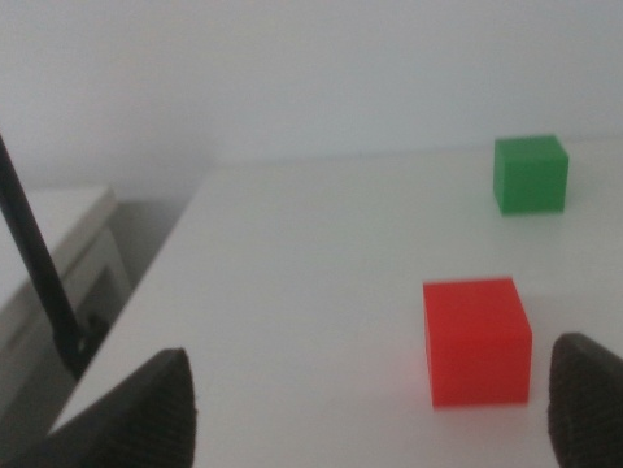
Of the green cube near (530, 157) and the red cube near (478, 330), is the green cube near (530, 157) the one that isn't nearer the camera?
yes
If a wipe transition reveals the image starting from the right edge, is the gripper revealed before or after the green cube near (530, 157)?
after
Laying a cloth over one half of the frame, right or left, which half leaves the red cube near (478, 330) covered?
right
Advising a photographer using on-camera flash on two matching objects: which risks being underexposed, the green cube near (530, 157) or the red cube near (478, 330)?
the green cube
